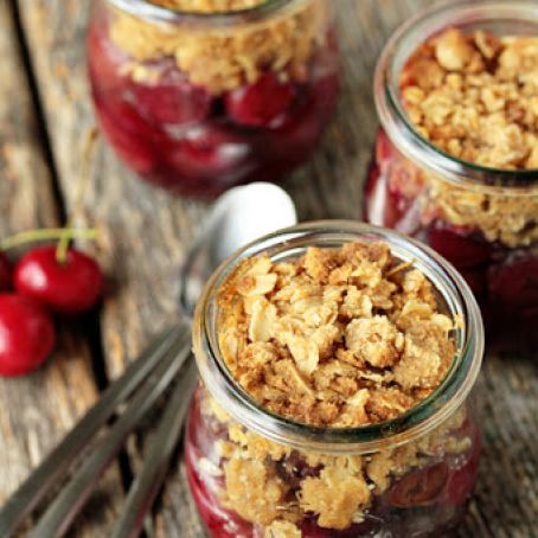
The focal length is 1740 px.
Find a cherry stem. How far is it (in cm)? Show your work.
Position in the image: (78, 193)
Edges: (59, 262), (95, 127)
Span in the image = √((95 − 59)² + (262 − 127)²) = 140 px
Physical span ≈ 4.0 cm
Distance from the camera = focal length × physical span ÷ span in the image = 1740 × 4.0 ÷ 140 = 49.7 cm
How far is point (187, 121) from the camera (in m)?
0.48
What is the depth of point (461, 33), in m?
0.48
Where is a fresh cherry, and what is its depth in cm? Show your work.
Position in the image: (59, 280)
Edges: (15, 268), (101, 290)
Span in the image = √((101 − 15)² + (290 − 268)²) = 89 px
Physical span ≈ 2.5 cm
Distance from the camera = focal length × physical span ÷ span in the image = 1740 × 2.5 ÷ 89 = 48.9 cm
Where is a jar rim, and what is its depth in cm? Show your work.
Position in the image: (369, 431)
Edges: (193, 346), (482, 344)
Span in the image = √((482 − 193)² + (346 − 344)²) = 289 px
Physical span ≈ 6.7 cm
Distance from the camera = focal length × physical span ÷ span in the image = 1740 × 6.7 ÷ 289 = 40.3 cm
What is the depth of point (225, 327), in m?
0.41
